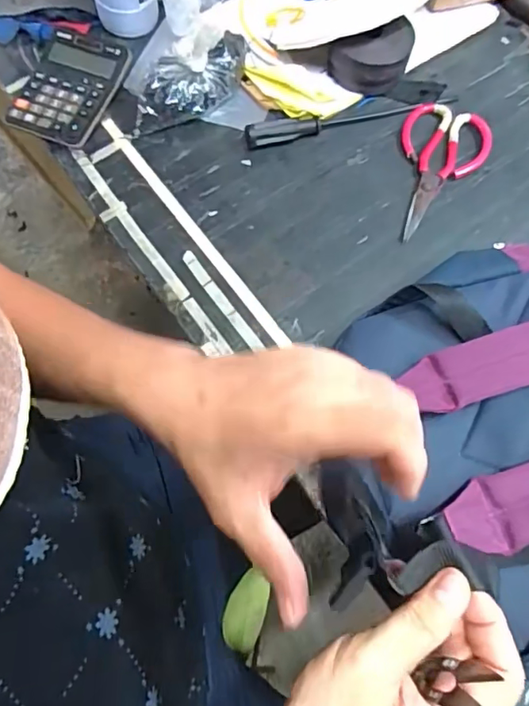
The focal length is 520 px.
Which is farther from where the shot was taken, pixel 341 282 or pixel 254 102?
pixel 254 102

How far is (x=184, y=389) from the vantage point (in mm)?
292

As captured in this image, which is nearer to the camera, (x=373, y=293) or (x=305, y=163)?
(x=373, y=293)

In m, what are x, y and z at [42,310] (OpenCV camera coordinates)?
(-0.154, -0.030, 0.364)

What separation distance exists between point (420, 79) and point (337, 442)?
1.831 feet

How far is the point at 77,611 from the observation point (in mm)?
303

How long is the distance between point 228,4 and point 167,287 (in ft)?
1.324

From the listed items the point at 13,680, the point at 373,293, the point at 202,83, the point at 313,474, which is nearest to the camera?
the point at 13,680

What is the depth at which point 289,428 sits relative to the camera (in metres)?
0.260

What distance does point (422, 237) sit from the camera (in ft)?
1.843

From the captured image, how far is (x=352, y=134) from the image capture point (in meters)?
0.613

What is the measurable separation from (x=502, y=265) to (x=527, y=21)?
401 mm

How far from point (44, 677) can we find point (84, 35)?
0.679 metres

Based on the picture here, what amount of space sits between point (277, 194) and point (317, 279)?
119 mm

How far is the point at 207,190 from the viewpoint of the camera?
0.585m

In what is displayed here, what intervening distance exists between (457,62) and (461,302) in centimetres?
38.0

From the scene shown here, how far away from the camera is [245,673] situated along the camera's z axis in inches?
21.36

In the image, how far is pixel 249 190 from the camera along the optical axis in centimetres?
58.7

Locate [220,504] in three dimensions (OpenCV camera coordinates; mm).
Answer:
(-23, 80, 278)

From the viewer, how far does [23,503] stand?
0.279 metres

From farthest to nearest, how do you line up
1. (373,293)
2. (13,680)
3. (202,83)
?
(202,83)
(373,293)
(13,680)

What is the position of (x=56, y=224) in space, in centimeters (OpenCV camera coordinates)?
(-58.7, -36.5, 148.2)

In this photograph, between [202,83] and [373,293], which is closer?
[373,293]
